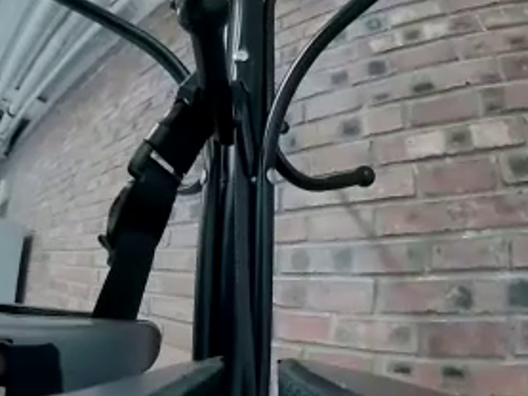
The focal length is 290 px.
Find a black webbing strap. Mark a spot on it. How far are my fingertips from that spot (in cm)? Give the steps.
Where the fingertips would meet: at (229, 351), depth ≈ 10.7 cm
Black webbing strap: at (140, 212), depth ≈ 14.1 cm
Ahead = object depth − fingertip depth = 14.1 − 10.7 = 3.4 cm
Right of the fingertips ≈ -4.8 cm
Down from the fingertips ≈ -5.5 cm
Distance = √(ahead² + right² + down²) = √(3.4² + (-4.8)² + (-5.5)²) = 8.1 cm
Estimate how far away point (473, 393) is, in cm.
29.1
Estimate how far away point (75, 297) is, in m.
0.947
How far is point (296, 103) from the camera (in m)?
0.573
